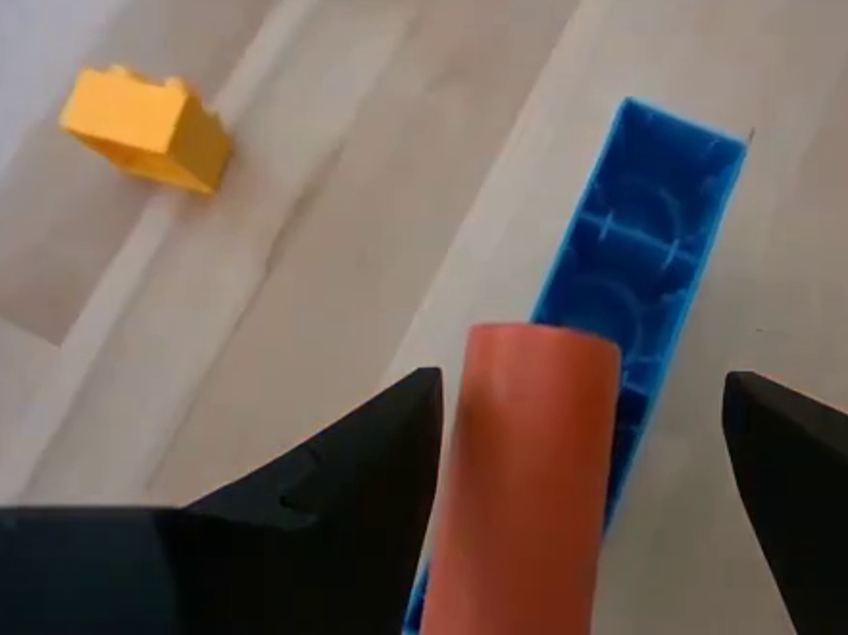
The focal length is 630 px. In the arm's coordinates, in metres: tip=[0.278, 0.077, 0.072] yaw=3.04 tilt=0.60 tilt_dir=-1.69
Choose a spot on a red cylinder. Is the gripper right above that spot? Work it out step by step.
Red cylinder: pixel (520, 522)
Where the gripper would land: (573, 403)
Offset right in the picture ≈ -0.009 m
Offset up in the picture ≈ -0.020 m
Picture right, in the arm's axes = (cos(yaw), sin(yaw)) = (cos(3.04), sin(3.04)) = (-0.995, 0.101)
Picture up, in the arm's axes = (-sin(yaw), cos(yaw)) = (-0.101, -0.995)
Move = offset right * picture right + offset up * picture up = -0.009 * (-0.995, 0.101) + (-0.020) * (-0.101, -0.995) = (0.011, 0.019) m
Goal = tip + move = (0.278, 0.077) + (0.011, 0.019) = (0.289, 0.096) m
Length of the move = sqrt(0.011^2 + 0.019^2) = 0.022 m
Lined up (within 0.02 m)? 0.022 >= 0.02, so no
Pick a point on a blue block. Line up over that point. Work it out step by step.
Blue block: pixel (622, 281)
Where the gripper would land: (573, 403)
Offset right in the picture ≈ 0.016 m
Offset up in the picture ≈ 0.032 m
Picture right, in the arm's axes = (cos(yaw), sin(yaw)) = (cos(3.04), sin(3.04)) = (-0.995, 0.101)
Picture up, in the arm's axes = (-sin(yaw), cos(yaw)) = (-0.101, -0.995)
Move = offset right * picture right + offset up * picture up = 0.016 * (-0.995, 0.101) + 0.032 * (-0.101, -0.995) = (-0.019, -0.030) m
Goal = tip + move = (0.278, 0.077) + (-0.019, -0.030) = (0.259, 0.047) m
Length of the move = sqrt((-0.019)^2 + (-0.030)^2) = 0.036 m
Lined up before moving (within 0.02 m)? 0.036 >= 0.02, so no
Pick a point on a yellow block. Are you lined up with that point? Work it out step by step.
Yellow block: pixel (139, 122)
Where the gripper would land: (573, 403)
Offset right in the picture ≈ -0.118 m
Offset up in the picture ≈ 0.084 m
Picture right, in the arm's axes = (cos(yaw), sin(yaw)) = (cos(3.04), sin(3.04)) = (-0.995, 0.101)
Picture up, in the arm's axes = (-sin(yaw), cos(yaw)) = (-0.101, -0.995)
Move = offset right * picture right + offset up * picture up = -0.118 * (-0.995, 0.101) + 0.084 * (-0.101, -0.995) = (0.109, -0.095) m
Goal = tip + move = (0.278, 0.077) + (0.109, -0.095) = (0.387, -0.018) m
Length of the move = sqrt(0.109^2 + (-0.095)^2) = 0.145 m
Lined up (within 0.02 m)? 0.145 >= 0.02, so no
